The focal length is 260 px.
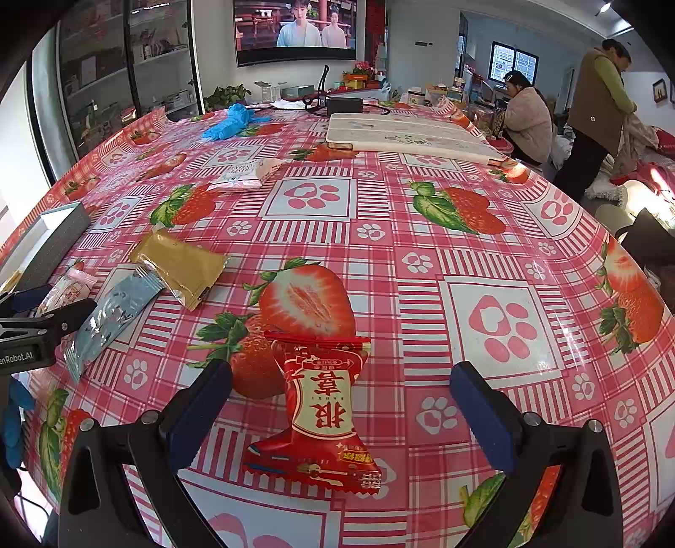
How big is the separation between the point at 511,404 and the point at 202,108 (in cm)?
206.2

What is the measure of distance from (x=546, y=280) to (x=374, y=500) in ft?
0.588

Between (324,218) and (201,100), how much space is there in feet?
6.207

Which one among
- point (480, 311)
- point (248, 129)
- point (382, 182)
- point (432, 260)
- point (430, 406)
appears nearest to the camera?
point (430, 406)

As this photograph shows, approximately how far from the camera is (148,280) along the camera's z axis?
14.0cm

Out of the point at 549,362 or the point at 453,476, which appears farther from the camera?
the point at 549,362

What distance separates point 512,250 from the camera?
6.61 inches

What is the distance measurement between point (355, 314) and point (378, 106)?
1.817 feet

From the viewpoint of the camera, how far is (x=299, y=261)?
15.8 centimetres

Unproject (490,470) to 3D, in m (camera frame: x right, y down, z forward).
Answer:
(0.064, 0.078, 0.077)

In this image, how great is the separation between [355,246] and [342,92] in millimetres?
3055

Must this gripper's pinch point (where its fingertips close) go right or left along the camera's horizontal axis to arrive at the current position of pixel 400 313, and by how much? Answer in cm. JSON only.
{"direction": "right", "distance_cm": 3.0}

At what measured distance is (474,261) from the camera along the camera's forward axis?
0.159 meters

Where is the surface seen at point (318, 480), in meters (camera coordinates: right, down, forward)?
(-0.007, 0.063, 0.068)

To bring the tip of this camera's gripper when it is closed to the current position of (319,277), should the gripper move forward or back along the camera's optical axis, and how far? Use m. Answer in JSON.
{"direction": "forward", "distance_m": 0.020}

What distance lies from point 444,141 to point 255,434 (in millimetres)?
380

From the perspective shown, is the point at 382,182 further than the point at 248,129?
No

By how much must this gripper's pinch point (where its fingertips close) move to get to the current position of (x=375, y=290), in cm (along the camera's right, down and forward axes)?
(1.8, -3.5, 1.5)

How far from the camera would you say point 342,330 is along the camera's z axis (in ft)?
0.417

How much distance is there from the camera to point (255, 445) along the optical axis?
7.0 cm

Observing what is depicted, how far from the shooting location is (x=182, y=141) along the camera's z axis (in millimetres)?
385

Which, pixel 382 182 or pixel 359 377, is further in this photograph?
pixel 382 182

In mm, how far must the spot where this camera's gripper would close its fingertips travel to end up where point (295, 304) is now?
38

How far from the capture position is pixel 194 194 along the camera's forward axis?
8.82 inches

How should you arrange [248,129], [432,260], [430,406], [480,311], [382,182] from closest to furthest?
[430,406]
[480,311]
[432,260]
[382,182]
[248,129]

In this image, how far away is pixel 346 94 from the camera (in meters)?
2.407

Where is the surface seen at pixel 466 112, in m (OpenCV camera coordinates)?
(0.595, -0.833, 0.918)
